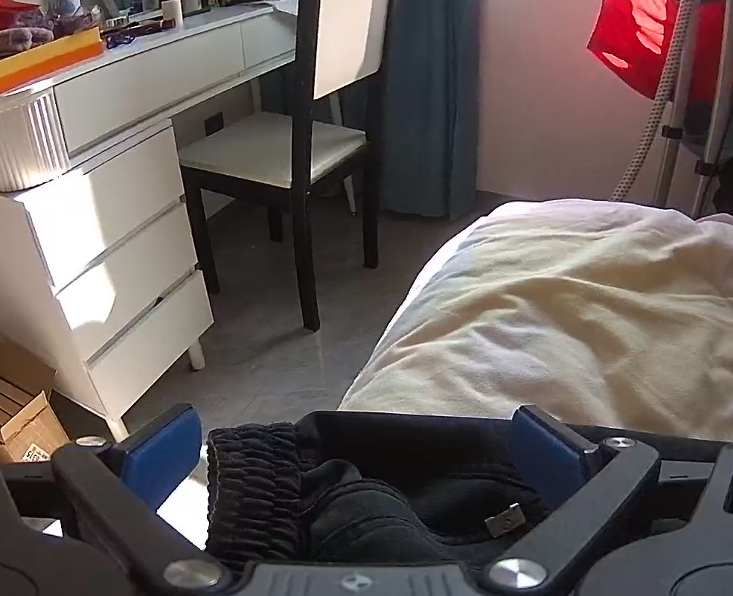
The camera sees the ribbed elastic waistband near (251, 476) at a depth of 0.30 metres.
Relative to the camera, the chair near (330, 74) sits at a depth of 1.19 metres.
The nearer to the camera, of the pale crumpled quilt near (650, 320) and point (237, 251), is the pale crumpled quilt near (650, 320).
In this image, the depth of the white dressing table near (143, 82) is roughly 0.96 metres.
Of point (82, 94) and point (547, 30), the one nearer the lens is point (82, 94).
The estimated depth of point (393, 302) from the camera is 1.58 metres.
